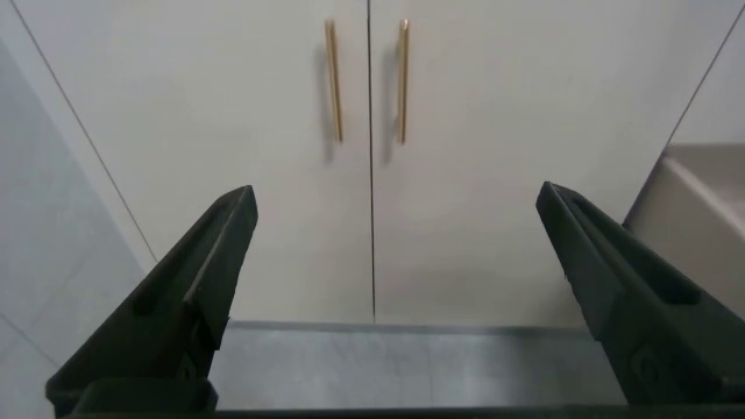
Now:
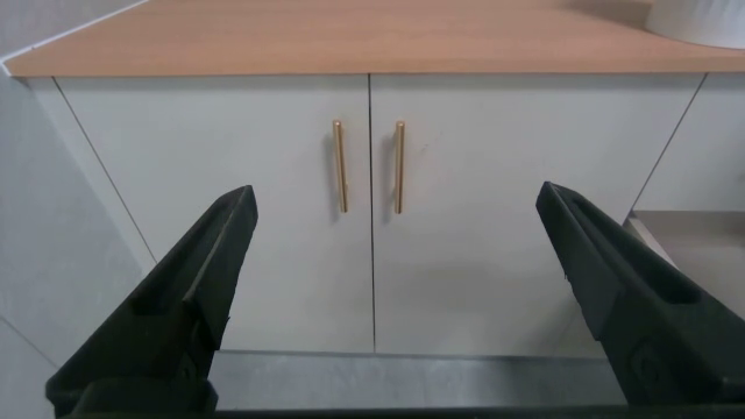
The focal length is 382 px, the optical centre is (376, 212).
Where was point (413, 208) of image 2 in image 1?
[418, 142]
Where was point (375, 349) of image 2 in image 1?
[375, 320]
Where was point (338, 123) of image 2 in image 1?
[330, 25]
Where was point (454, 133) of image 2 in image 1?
[466, 42]
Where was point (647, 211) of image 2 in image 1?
[682, 146]
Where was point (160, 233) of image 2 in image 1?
[133, 176]
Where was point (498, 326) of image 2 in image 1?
[510, 291]
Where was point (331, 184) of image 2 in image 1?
[324, 111]
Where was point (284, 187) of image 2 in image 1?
[271, 116]
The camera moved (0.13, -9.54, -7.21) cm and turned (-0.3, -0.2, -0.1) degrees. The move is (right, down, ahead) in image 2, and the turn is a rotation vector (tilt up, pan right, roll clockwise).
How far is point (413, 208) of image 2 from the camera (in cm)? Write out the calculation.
In image 1: (418, 142)
Lens distortion: small
Corrected for the turn = (418, 142) rotated by (0.3, 0.2, 0.1) degrees = (420, 140)
Shift in y = 140 - 208 = -68 px
Pixels from centre = 140 - 212 = -72 px
Depth = (focal length * move down - pixels from centre * move ahead) / shift = (382 * (-9.54) - (-72) * (-7.21)) / (-68) = (-3644.28 - 519.12) / (-68) = -4163.4 / (-68) = 61.2 cm
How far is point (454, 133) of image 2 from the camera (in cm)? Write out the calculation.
In image 1: (466, 42)
Lens distortion: small
Corrected for the turn = (466, 42) rotated by (0.3, 0.2, 0.1) degrees = (468, 40)
Shift in y = 40 - 133 = -93 px
Pixels from centre = 40 - 212 = -172 px
Depth = (focal length * move down - pixels from centre * move ahead) / shift = (382 * (-9.54) - (-172) * (-7.21)) / (-93) = (-3644.28 - 1240.12) / (-93) = -4884.4 / (-93) = 52.5 cm
